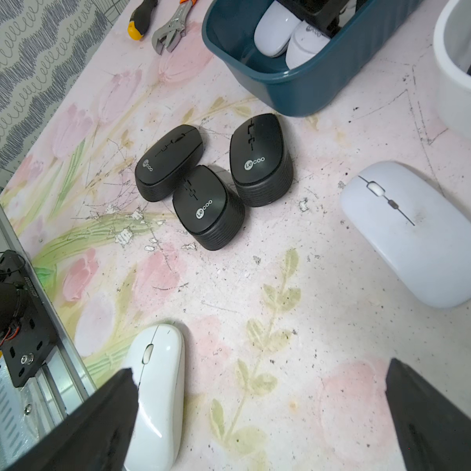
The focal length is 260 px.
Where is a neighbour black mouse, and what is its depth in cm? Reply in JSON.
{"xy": [173, 156], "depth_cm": 29.6}
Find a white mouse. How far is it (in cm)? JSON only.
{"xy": [434, 249], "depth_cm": 17.2}
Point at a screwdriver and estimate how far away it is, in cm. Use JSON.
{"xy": [139, 25], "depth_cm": 42.9}
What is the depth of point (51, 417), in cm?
28.8
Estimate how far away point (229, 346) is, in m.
0.235
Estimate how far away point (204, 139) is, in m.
0.321
